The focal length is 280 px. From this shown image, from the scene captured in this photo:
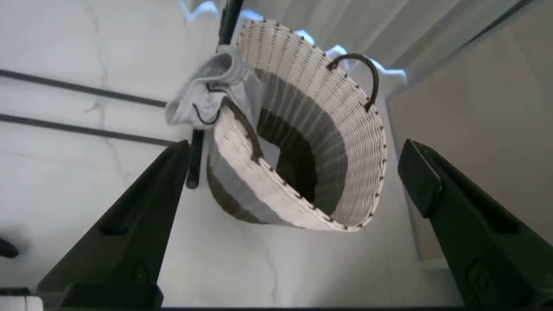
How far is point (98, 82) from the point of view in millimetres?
920

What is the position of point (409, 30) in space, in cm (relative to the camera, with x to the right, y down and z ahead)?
(62.6, -57.2, 127.2)

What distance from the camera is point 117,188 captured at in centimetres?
81.8

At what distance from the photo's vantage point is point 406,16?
1.20m

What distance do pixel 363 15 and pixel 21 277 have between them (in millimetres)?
1440

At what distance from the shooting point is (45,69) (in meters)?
0.88

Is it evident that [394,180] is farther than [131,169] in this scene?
Yes

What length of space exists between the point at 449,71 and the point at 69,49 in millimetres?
1434

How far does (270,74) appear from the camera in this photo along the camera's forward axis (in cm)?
80.1

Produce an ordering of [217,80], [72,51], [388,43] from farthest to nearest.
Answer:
[388,43] → [72,51] → [217,80]

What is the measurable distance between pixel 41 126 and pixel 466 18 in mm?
1653

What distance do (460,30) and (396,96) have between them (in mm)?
390

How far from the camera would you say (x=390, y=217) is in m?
1.15

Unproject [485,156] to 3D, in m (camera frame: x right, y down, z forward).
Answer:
(0.735, 0.005, 0.958)

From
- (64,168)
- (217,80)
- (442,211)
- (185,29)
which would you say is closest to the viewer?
(442,211)

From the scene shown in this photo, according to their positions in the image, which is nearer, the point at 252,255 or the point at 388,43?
the point at 252,255

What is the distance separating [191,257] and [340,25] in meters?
1.12

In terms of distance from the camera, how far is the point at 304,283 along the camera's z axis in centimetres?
90.9

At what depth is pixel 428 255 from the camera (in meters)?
1.08

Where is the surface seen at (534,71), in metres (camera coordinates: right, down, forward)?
(0.829, -0.267, 0.875)

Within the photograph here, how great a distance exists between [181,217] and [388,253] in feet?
2.56

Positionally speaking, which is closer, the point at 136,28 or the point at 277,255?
the point at 277,255

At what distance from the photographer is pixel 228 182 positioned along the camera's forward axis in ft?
2.35
